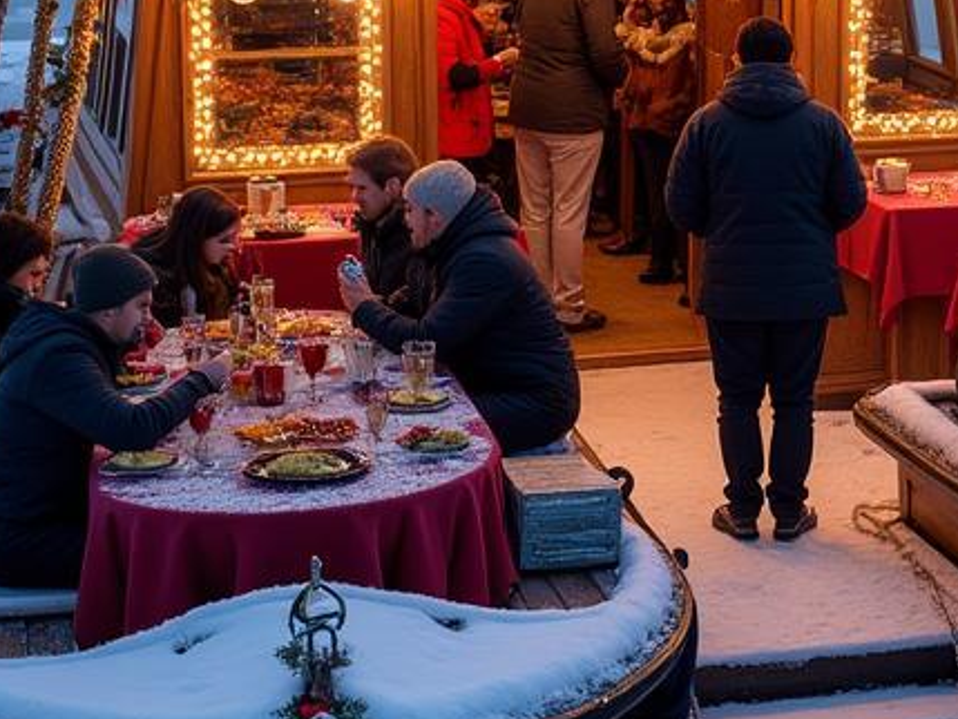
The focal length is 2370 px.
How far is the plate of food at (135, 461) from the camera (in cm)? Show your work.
Edges: (100, 467), (180, 457)
Physical size ~ 22.4 cm
Size in the image = sqrt((180 - 100)**2 + (467 - 457)**2) = 81 px
Depth = focal length * physical size / size in the image = 2370 * 22.4 / 81 = 655.4 cm
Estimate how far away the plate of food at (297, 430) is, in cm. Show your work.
Edges: (234, 434), (359, 426)
Physical size ~ 36.9 cm
Size in the image = sqrt((359 - 234)**2 + (434 - 426)**2) = 125 px
Depth = focal length * physical size / size in the image = 2370 * 36.9 / 125 = 699.6 cm
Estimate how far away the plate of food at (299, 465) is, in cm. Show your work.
Edges: (244, 469), (371, 466)
Physical size ~ 35.7 cm
Size in the image = sqrt((371 - 244)**2 + (469 - 466)**2) = 127 px
Depth = focal length * physical size / size in the image = 2370 * 35.7 / 127 = 666.2 cm
